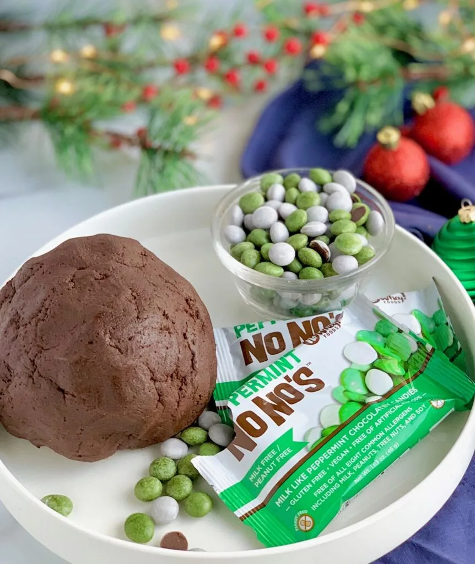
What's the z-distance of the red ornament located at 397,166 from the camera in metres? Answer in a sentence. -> The photo places the red ornament located at 397,166 at a depth of 0.654m.
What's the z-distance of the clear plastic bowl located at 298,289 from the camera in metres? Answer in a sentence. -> The photo places the clear plastic bowl located at 298,289 at a depth of 0.542m.
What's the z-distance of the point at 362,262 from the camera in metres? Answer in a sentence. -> The photo places the point at 362,262 at a depth of 0.548m.
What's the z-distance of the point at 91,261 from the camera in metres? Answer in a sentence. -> The photo places the point at 91,261 at a depth of 0.498m.
